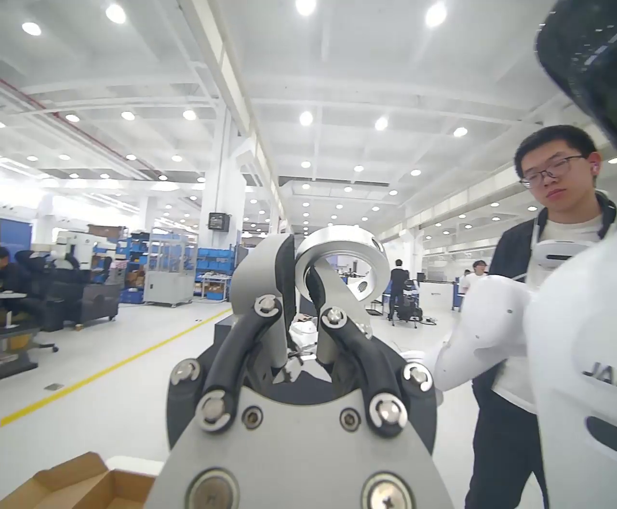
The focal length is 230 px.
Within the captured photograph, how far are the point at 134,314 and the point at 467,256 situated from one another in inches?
374.19

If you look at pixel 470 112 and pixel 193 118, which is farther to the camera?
pixel 193 118

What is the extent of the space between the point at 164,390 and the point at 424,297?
6970mm

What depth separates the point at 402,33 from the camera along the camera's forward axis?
3582 millimetres

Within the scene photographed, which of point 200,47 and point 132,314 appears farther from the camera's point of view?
point 132,314

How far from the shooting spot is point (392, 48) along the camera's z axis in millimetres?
3849

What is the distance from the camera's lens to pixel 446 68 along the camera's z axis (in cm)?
401.0

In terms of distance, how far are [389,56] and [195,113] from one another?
4.565 meters

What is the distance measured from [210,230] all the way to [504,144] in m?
8.153

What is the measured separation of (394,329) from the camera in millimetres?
4926

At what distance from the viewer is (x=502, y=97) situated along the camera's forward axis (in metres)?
4.301

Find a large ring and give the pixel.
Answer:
(342, 234)

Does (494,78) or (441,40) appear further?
(494,78)

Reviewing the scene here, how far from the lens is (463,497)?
1.152 meters

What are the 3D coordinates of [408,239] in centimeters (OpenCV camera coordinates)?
(364.3, -63.3, 777.4)

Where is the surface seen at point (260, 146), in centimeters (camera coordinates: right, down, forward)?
(-120.3, -333.6, 685.0)

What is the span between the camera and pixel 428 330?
5040 millimetres

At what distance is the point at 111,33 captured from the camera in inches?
149.56
